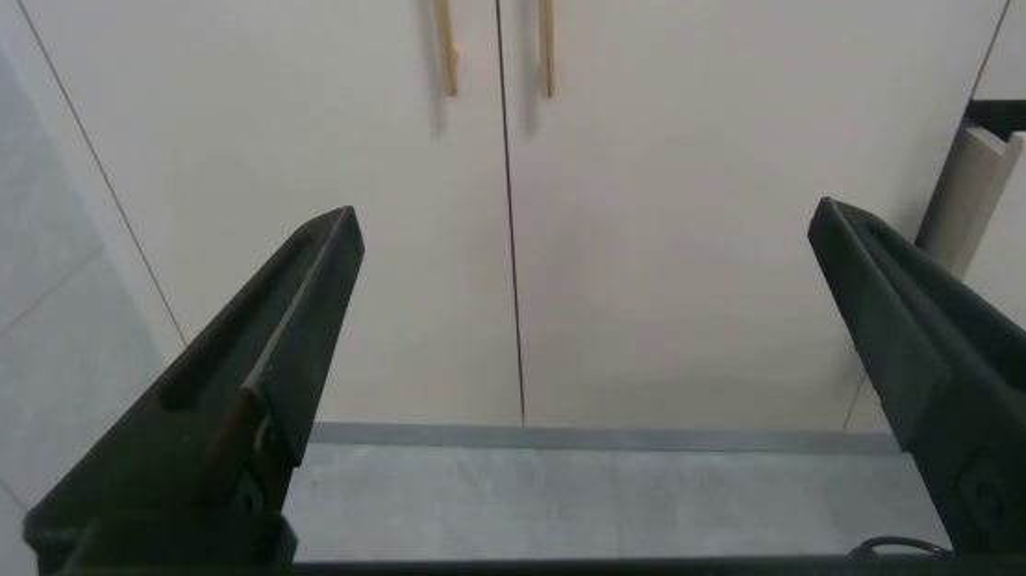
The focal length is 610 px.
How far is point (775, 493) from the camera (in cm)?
76.8
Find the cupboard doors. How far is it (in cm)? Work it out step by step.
Pixel: (697, 150)
Opposite edges: (512, 170), (939, 170)
Apparent size = 939 - 512 = 427 px
Real size ≈ 37.3 cm
Depth = focal length × real size / apparent size = 610 × 37.3 / 427 = 53.3 cm
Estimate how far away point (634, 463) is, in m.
0.804
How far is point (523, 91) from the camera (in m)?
0.497
